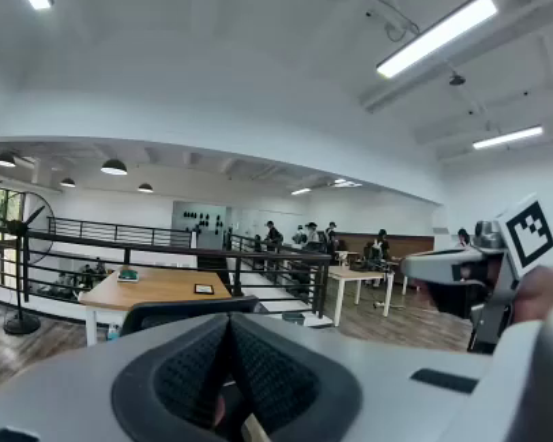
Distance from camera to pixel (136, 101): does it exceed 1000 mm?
Yep.

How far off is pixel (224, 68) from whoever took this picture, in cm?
227.8 cm.

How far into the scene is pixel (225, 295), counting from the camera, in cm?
149.0 cm.

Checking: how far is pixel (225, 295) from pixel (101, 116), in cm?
235.6 cm.

